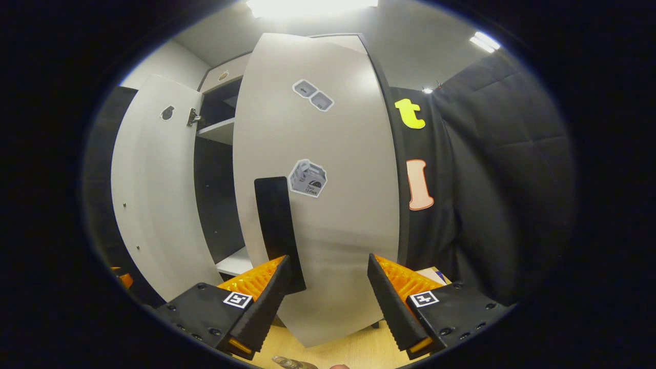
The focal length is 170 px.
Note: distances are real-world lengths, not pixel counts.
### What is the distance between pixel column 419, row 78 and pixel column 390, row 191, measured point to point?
My estimate is 1353 millimeters.

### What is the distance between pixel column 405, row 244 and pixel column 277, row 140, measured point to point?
My estimate is 314 millimeters.

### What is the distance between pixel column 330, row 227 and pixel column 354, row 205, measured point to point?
My estimate is 56 millimeters.

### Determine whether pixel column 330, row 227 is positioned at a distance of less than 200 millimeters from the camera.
no

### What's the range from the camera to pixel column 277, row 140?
244 millimeters, roughly.

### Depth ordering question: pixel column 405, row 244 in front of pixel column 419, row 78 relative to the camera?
yes

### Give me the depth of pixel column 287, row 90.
It's about 243 millimeters away.

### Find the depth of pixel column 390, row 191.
It's 260 millimeters away.

